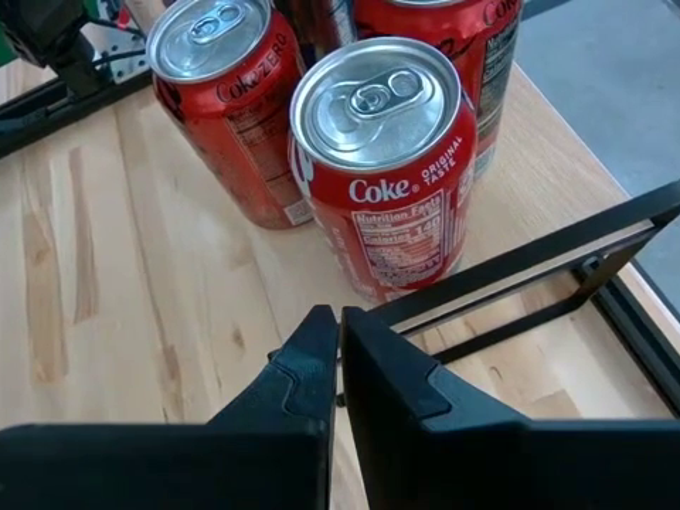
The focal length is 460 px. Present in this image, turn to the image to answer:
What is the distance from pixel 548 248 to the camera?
210mm

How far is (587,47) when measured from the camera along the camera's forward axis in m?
1.483

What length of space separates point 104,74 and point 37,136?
0.400 feet

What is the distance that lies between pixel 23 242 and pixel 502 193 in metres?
0.517

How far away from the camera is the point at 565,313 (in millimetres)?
367

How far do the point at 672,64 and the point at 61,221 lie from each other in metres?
1.654

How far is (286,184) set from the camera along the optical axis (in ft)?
0.757

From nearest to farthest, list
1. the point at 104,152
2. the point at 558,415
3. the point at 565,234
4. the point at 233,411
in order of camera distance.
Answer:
the point at 233,411
the point at 565,234
the point at 558,415
the point at 104,152

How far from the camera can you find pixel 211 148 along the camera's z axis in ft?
0.643

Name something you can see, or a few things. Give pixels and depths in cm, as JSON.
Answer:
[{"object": "red Coke can", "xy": [383, 156], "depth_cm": 14.1}]

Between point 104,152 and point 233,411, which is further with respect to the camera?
point 104,152

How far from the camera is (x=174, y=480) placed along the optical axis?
0.111ft

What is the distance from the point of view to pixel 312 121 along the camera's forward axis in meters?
0.151

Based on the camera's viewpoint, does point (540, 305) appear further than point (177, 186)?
No

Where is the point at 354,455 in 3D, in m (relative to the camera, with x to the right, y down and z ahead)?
(0.011, 0.154, 0.357)

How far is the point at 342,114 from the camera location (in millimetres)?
149

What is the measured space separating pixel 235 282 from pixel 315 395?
1.249ft

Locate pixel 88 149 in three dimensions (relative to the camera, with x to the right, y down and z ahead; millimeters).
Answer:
(-312, -131, 542)
